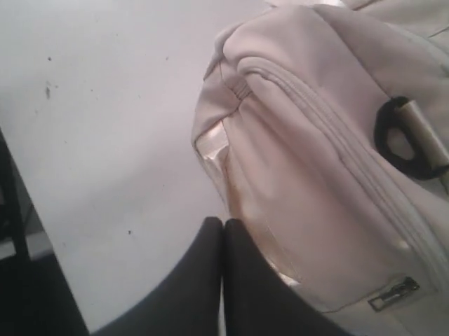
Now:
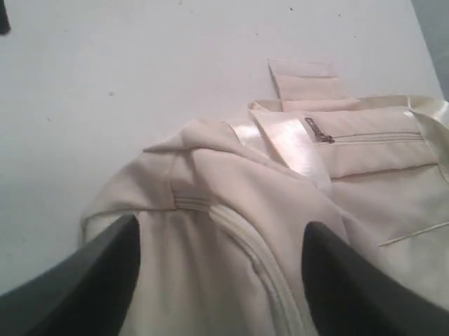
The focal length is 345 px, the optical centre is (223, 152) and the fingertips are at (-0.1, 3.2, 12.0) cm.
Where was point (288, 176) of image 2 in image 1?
[279, 9]
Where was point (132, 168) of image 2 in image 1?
[203, 94]
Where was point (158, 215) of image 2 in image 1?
[235, 114]
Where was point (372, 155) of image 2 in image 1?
out of view
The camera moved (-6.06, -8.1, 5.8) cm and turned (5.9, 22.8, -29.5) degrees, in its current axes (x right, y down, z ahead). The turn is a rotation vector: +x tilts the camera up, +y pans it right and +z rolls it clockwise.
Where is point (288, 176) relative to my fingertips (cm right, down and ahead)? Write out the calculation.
Match in image 1: (279, 9)
Lens distortion: small
With the camera's turn undone = (279, 9) rotated by (-5.9, -22.8, 29.5) degrees = (198, 60)
Disparity in y = 60 - 176 = -116 px
Pixels from centre = 60 - 152 = -92 px
Depth = (focal length * move down - pixels from centre * move ahead) / disparity = (345 * (-8.1) - (-92) * 5.8) / (-116) = (-2794.5 - (-533.6)) / (-116) = -2260.9 / (-116) = 19.5 cm
Right of the camera = (x - centre x) * depth / focal length = (288 - 223) * 19.5 / 345 = 3.7 cm
Down from the camera = (y - centre y) * depth / focal length = (176 - 152) * 19.5 / 345 = 1.4 cm
From the fingertips = (right, down, depth) - fingertips = (3.7, 1.4, 19.5) - (-0.1, 3.2, 12.0) = (3.8, -1.8, 7.5) cm
If I closed now, would that point be between the fingertips? no
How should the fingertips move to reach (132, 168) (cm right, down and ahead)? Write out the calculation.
Match in image 1: (203, 94)
Lens distortion: small
With the camera's turn undone = (203, 94) rotated by (-5.9, -22.8, 29.5) degrees = (88, 86)
Disparity in y = 86 - 168 = -82 px
Pixels from centre = 86 - 152 = -66 px
Depth = (focal length * move down - pixels from centre * move ahead) / disparity = (345 * (-8.1) - (-66) * 5.8) / (-82) = (-2794.5 - (-382.8)) / (-82) = -2411.7 / (-82) = 29.4 cm
Right of the camera = (x - centre x) * depth / focal length = (132 - 223) * 29.4 / 345 = -7.8 cm
Down from the camera = (y - centre y) * depth / focal length = (168 - 152) * 29.4 / 345 = 1.4 cm
From the fingertips = (right, down, depth) - fingertips = (-7.8, 1.4, 29.4) - (-0.1, 3.2, 12.0) = (-7.7, -1.8, 17.4) cm
If I closed now, would that point be between the fingertips? no
